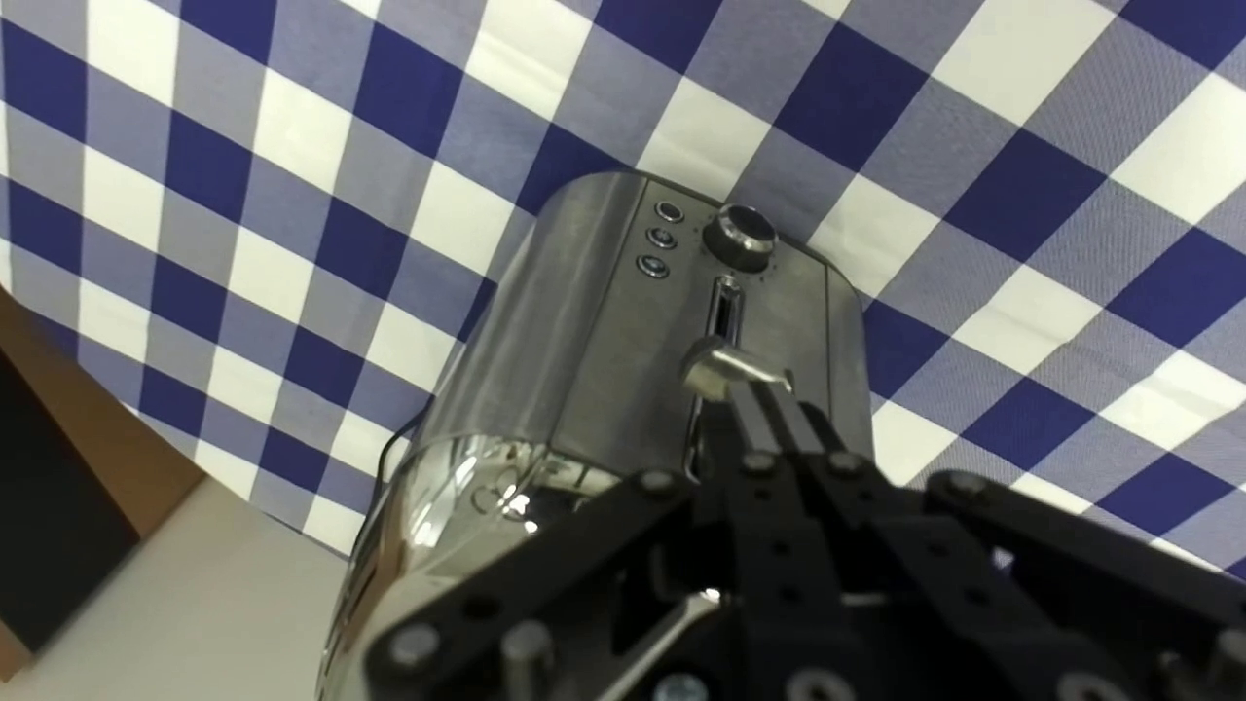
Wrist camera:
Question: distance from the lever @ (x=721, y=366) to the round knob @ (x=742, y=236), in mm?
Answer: approximately 89mm

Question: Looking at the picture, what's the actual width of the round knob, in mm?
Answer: approximately 26mm

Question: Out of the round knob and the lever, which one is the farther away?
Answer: the round knob

